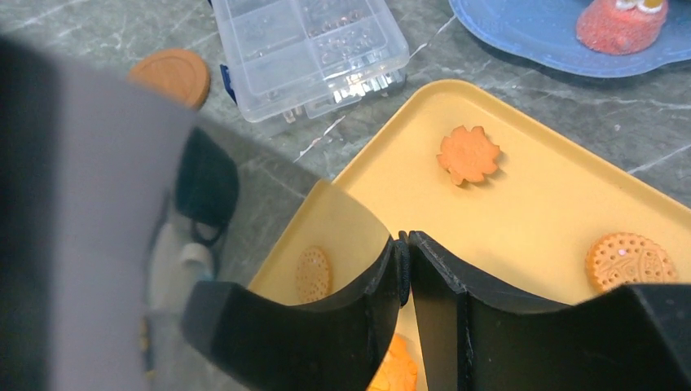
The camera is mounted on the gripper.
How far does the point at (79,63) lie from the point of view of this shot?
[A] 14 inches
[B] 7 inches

[A] 14 inches

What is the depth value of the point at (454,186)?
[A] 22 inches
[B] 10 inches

[B] 10 inches

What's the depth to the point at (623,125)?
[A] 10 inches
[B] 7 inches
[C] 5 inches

[A] 10 inches

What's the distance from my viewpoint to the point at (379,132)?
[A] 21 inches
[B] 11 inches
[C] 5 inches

[B] 11 inches

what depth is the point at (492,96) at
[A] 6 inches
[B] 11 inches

[B] 11 inches

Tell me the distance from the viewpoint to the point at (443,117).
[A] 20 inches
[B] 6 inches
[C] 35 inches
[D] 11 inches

[D] 11 inches

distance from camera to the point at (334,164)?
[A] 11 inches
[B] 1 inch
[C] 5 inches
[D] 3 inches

[A] 11 inches

